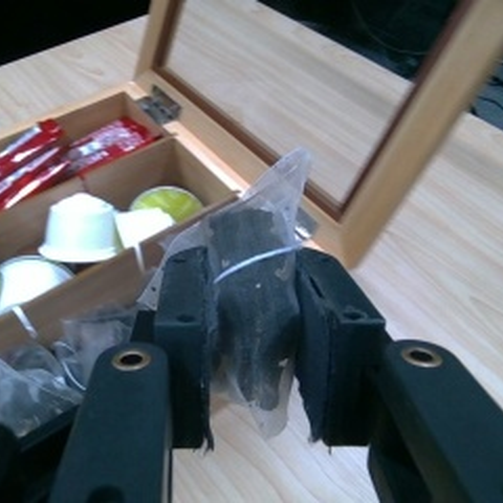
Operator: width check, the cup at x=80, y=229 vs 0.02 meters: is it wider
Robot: yes
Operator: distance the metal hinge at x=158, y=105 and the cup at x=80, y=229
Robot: 12.0 centimeters
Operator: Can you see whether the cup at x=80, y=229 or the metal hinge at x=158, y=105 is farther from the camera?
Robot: the metal hinge
